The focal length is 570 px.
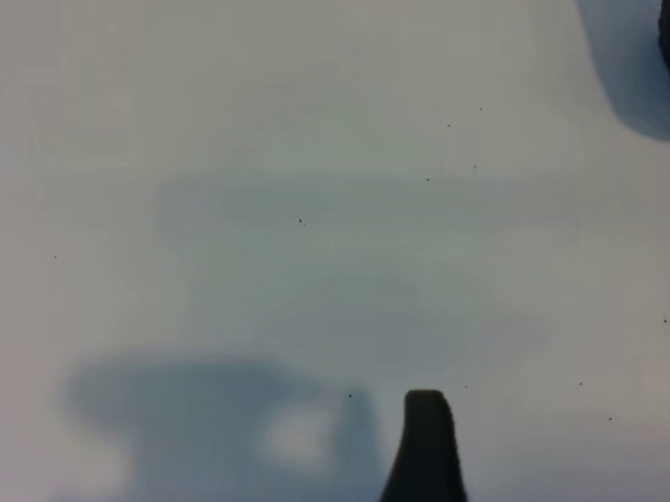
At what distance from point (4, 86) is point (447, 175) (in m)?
0.311

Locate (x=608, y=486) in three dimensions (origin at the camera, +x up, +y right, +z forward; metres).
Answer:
(-0.113, 0.132, 0.276)

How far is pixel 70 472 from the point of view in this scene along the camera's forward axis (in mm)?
280

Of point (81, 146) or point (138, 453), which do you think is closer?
point (138, 453)

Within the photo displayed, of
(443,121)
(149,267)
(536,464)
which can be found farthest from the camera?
(443,121)

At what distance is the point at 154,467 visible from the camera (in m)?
0.281

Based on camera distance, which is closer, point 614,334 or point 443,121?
point 614,334

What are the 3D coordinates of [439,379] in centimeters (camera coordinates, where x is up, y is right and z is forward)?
(-6.8, 5.5, 30.0)

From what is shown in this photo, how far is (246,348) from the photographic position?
12.17 inches

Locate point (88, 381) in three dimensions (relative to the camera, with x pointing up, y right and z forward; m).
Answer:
(-0.068, -0.128, 0.301)

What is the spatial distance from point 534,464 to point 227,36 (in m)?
0.350

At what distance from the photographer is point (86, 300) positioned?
32.3cm

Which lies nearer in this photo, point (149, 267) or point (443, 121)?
point (149, 267)

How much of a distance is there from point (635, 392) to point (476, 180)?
0.151 m

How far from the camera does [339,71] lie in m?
0.407

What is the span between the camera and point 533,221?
0.347 m

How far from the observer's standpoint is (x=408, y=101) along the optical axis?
39.3 centimetres

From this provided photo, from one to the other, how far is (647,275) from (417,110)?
0.586 feet

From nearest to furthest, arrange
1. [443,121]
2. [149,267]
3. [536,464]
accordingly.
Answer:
1. [536,464]
2. [149,267]
3. [443,121]

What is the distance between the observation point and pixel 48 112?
15.27 inches

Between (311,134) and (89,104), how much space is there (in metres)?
0.154

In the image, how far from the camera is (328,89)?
1.309 ft

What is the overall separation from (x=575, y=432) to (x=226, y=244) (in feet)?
0.706
